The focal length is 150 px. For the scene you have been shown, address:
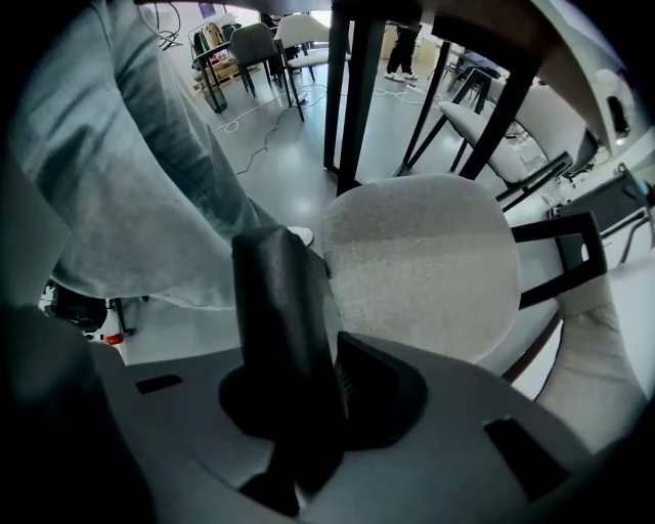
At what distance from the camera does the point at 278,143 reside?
84.7 cm

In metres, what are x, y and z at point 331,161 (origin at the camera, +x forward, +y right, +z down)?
(0.702, 0.008, -0.490)

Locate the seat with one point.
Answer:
(420, 257)

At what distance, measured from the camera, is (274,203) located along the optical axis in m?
0.738

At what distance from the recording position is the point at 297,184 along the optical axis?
752 mm

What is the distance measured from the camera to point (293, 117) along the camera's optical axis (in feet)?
3.005

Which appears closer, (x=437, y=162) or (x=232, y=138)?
(x=437, y=162)

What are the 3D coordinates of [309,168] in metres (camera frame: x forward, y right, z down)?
(0.773, -0.109, -0.494)

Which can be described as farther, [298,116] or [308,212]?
[298,116]

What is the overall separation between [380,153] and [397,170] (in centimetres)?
15.6

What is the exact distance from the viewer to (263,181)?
2.555ft

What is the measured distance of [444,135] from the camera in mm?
790

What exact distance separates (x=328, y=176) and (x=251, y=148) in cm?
63.1

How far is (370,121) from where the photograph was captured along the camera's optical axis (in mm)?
816

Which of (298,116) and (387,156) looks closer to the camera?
(387,156)

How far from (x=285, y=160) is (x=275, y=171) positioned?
0.095 meters

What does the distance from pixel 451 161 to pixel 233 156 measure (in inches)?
57.71

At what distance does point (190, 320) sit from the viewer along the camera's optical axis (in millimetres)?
651
